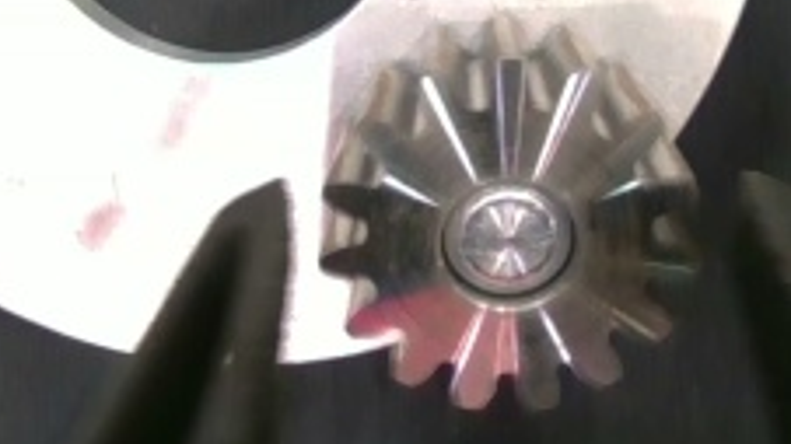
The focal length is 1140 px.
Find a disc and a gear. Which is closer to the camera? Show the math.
Disc: pixel (22, 138), depth ~ 15.3 cm
Gear: pixel (512, 183), depth ~ 11.8 cm
Compare the depths: 11.8 < 15.3
Answer: gear
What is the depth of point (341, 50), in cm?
14.7
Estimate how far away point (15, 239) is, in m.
0.16
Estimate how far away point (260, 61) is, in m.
0.15
